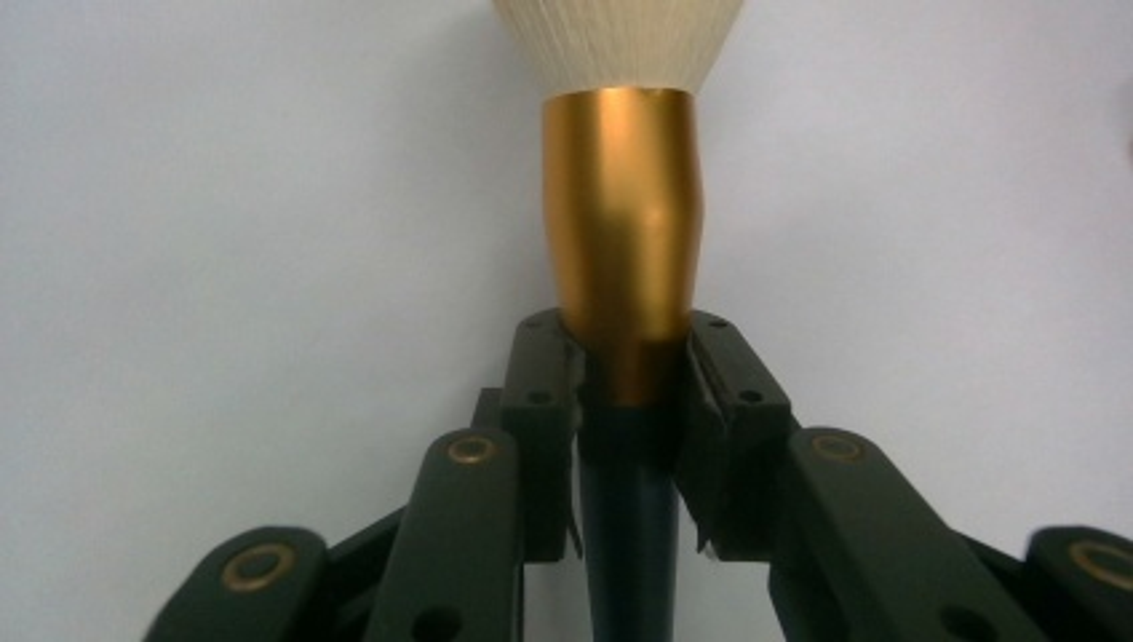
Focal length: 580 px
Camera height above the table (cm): 12.4
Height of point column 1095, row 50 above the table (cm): 0.0
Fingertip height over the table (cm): 1.5
